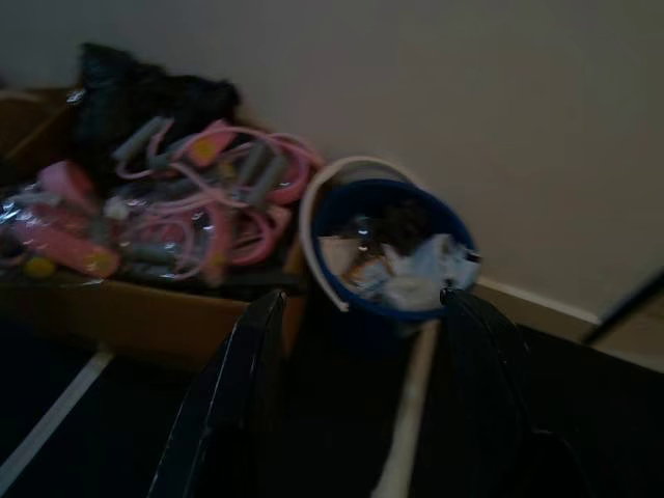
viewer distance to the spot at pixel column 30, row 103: 85.6 cm.
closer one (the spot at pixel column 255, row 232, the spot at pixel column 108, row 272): The spot at pixel column 108, row 272.
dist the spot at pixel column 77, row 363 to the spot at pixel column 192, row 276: 41.8 cm.
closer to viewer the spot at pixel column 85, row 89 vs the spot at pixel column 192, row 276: The spot at pixel column 192, row 276.
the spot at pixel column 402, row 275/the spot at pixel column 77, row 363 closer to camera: The spot at pixel column 402, row 275.
